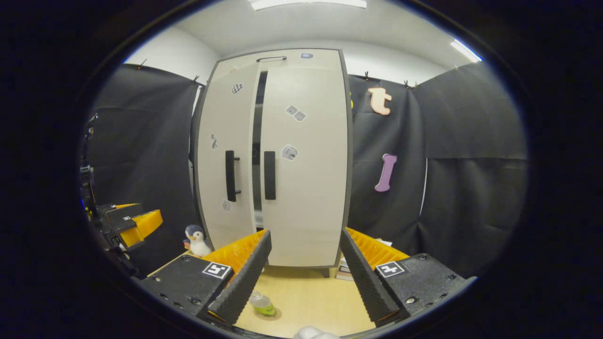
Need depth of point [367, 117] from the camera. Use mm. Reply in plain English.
924 millimeters.

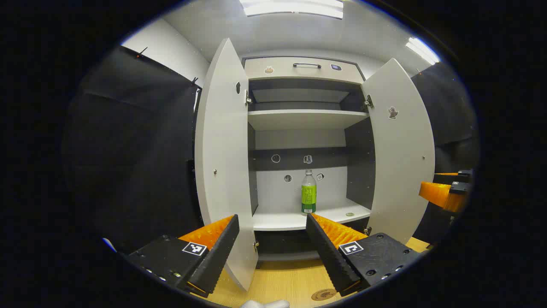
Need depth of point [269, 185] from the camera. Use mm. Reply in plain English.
708 millimeters.

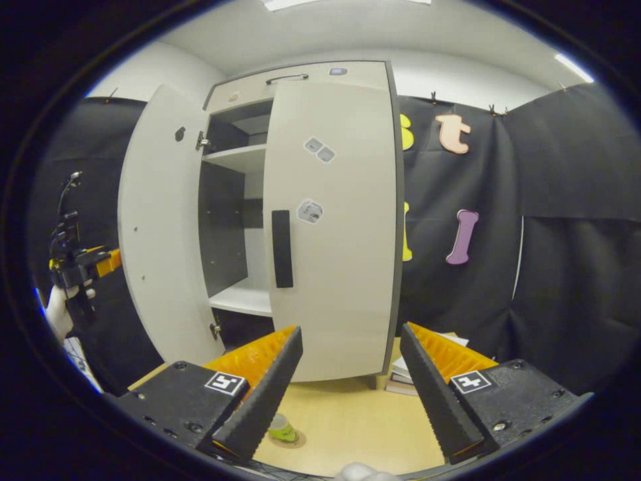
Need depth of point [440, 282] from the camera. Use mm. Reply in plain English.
897 millimeters.

